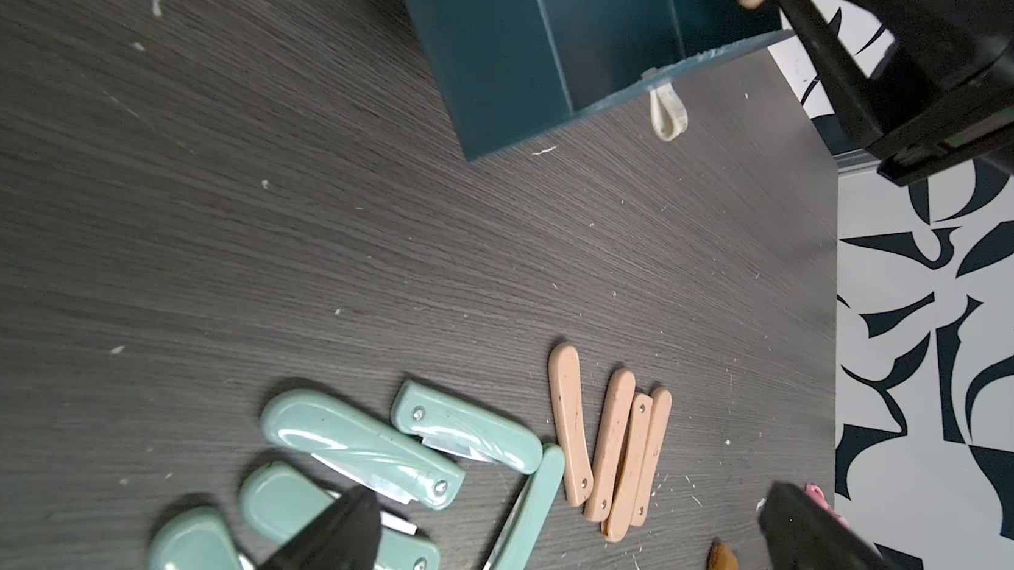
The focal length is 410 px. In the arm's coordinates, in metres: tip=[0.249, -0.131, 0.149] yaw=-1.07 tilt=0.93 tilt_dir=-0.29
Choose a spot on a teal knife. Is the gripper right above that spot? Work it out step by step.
Teal knife: pixel (308, 422)
Going straight down, the gripper lands at: (372, 426)
Offset right in the image ≈ -0.026 m
Offset up in the image ≈ 0.005 m
Image right, in the arm's axes = (cos(yaw), sin(yaw)) = (cos(-1.07), sin(-1.07)) = (0.480, -0.877)
Image up, in the arm's axes = (-sin(yaw), cos(yaw)) = (0.877, 0.480)
Move = offset right * image right + offset up * image up = -0.026 * (0.480, -0.877) + 0.005 * (0.877, 0.480) = (-0.008, 0.025) m
Goal = tip + move = (0.249, -0.131) + (-0.008, 0.025) = (0.241, -0.106) m
Distance to move = sqrt((-0.008)^2 + 0.025^2) = 0.026 m
Lined up (within 0.02 m)? 0.026 >= 0.02, so no
